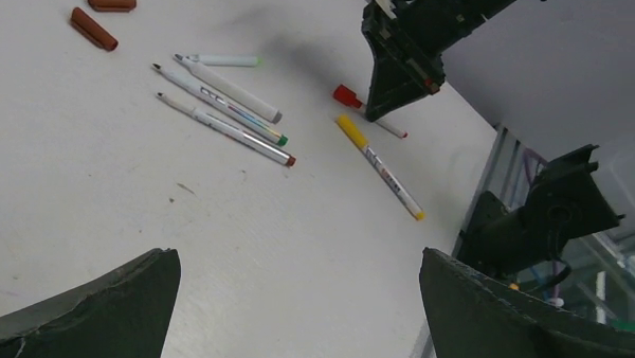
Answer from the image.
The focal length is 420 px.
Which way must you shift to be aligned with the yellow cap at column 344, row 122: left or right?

right

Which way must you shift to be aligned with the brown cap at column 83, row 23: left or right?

left

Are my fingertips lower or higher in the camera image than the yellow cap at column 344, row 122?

lower

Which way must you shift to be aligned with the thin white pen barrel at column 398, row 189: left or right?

right

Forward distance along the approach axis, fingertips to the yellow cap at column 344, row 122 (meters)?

0.281

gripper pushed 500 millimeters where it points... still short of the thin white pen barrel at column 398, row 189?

no

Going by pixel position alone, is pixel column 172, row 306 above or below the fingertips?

below

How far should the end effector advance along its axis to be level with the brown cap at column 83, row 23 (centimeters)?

24.8

